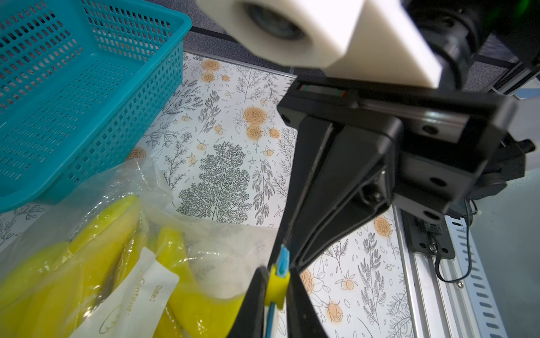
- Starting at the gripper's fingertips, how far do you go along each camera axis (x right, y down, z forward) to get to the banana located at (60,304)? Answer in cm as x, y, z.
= (-17.0, 5.2, 5.6)
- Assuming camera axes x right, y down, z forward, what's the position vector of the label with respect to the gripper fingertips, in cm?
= (-11.4, 5.8, 5.2)
